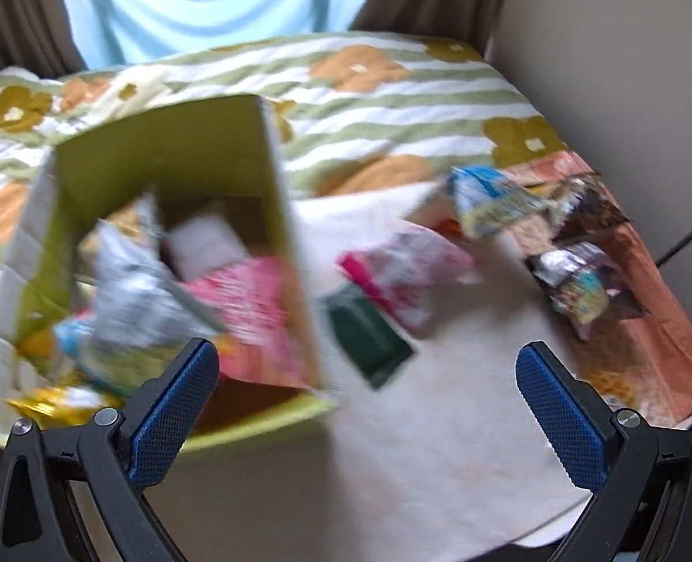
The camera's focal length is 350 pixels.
the pink bag at [404, 270] observed depth (inches) = 13
the surface at [345, 67] range from camera (inches) = 35
dark green packet (x, y) = [369, 338]
real distance the surface at [204, 299] to the blue-and-yellow bag at [496, 201] (inches) = 11
the surface at [139, 434] distance from viewpoint (inches) = 3
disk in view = False.
